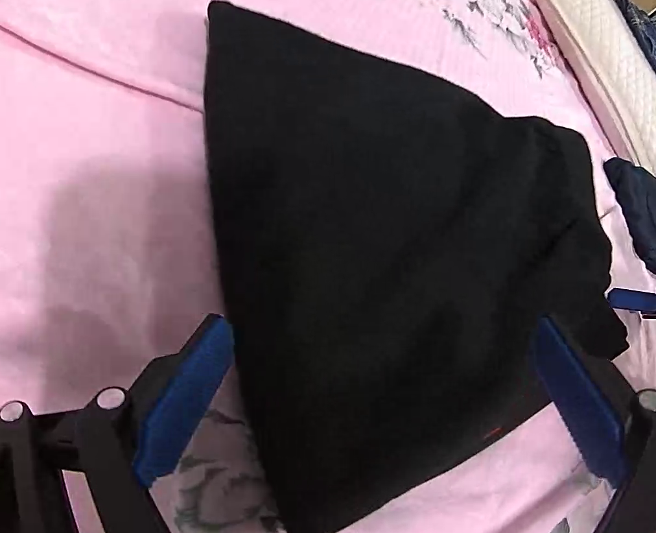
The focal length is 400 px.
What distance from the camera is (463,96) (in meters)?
0.23

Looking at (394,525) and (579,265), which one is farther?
(579,265)

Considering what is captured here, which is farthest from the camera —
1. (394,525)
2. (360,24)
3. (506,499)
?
(360,24)

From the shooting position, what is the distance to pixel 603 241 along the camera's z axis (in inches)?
9.29

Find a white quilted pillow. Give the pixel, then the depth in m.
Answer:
(606,68), 0.467 m

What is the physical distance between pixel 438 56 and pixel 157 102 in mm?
241

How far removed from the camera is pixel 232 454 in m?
0.13

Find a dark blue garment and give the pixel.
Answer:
[651,210]

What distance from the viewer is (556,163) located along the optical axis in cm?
23.7

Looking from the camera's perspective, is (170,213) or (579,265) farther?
(579,265)

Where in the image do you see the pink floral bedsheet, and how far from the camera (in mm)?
[55,87], 140 mm

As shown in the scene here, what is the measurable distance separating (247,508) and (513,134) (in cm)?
25.6

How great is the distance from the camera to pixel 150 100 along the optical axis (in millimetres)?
164

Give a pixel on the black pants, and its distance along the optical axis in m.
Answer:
[380,262], 0.170 m

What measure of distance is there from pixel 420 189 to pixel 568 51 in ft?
1.87

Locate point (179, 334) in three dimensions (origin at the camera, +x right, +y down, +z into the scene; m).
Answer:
(-0.056, 0.027, 0.143)

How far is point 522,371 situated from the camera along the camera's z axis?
16.5cm

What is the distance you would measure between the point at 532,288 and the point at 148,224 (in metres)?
0.19

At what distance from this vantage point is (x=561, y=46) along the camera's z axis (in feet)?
1.69

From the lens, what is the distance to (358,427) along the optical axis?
0.454 ft

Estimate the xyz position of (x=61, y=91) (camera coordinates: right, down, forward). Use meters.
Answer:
(-0.127, -0.073, 0.142)
